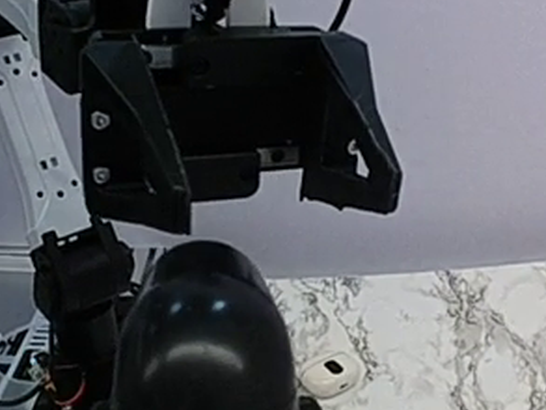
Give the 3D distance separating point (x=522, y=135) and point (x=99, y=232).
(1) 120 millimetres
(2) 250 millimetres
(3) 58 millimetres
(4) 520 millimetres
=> 4
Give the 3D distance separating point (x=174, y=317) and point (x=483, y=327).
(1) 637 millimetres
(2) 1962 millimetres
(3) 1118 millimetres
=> 1
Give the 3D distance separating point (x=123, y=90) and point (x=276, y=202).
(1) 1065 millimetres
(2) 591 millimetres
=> 2
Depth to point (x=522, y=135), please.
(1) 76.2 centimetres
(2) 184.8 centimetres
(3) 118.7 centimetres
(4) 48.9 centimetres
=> 1
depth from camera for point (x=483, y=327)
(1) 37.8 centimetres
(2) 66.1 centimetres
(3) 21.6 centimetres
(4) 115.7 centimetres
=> 2
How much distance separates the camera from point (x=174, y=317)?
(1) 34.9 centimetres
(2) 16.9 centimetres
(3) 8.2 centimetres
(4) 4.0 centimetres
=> 3
